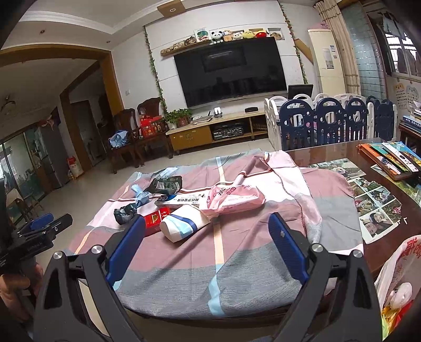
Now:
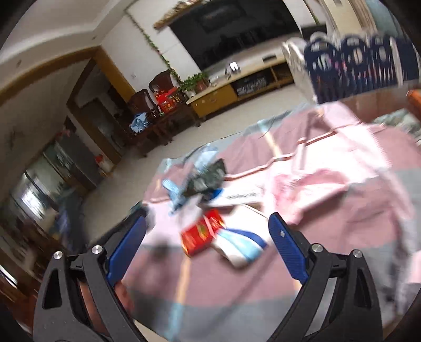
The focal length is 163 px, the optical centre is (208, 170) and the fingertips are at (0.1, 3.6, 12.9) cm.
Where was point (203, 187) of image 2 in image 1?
[162, 189]
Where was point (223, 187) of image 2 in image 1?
[176, 195]
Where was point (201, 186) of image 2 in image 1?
[161, 188]
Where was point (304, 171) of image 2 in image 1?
[232, 186]
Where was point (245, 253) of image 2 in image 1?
[181, 231]
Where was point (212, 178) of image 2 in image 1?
[169, 185]
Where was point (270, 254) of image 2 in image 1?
[200, 235]
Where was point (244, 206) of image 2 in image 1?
[187, 204]
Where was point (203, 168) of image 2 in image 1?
[165, 176]
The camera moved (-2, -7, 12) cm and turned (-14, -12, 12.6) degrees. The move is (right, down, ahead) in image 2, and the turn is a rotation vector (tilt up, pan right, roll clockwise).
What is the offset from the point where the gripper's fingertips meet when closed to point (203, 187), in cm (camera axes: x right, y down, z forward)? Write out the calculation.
Same point in image 1: (162, 189)
Lens distortion: small
Corrected for the turn = (162, 189) rotated by (14, 12, -12.6) degrees = (198, 155)
Disparity in y = 155 - 187 = -32 px
Pixels from centre = 155 - 170 = -15 px
Depth = (focal length * move down - pixels from centre * move ahead) / disparity = (163 * (-7) - (-15) * 12) / (-32) = (-1141 - (-180)) / (-32) = -961 / (-32) = 30.0 cm
Right of the camera ≈ -1.0 cm
Down from the camera ≈ 3.0 cm
From the fingertips = (right, down, depth) - fingertips = (-1.0, 3.0, 30.0) - (0.1, 3.6, 12.9) = (-1.1, -0.6, 17.1) cm
Would closing now pinch that exact spot? no
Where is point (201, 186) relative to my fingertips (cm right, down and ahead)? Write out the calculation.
Same point in image 1: (161, 188)
Lens distortion: small
Corrected for the turn = (161, 188) rotated by (14, 12, -12.6) degrees = (197, 154)
Disparity in y = 154 - 186 = -32 px
Pixels from centre = 154 - 170 = -16 px
Depth = (focal length * move down - pixels from centre * move ahead) / disparity = (163 * (-7) - (-16) * 12) / (-32) = (-1141 - (-192)) / (-32) = -949 / (-32) = 29.7 cm
Right of the camera = (x - centre x) * depth / focal length = (201 - 208) * 29.7 / 163 = -1.3 cm
Down from the camera = (y - centre y) * depth / focal length = (186 - 170) * 29.7 / 163 = 2.9 cm
From the fingertips = (right, down, depth) - fingertips = (-1.3, 2.9, 29.7) - (0.1, 3.6, 12.9) = (-1.4, -0.7, 16.8) cm
Would closing now pinch that exact spot? no
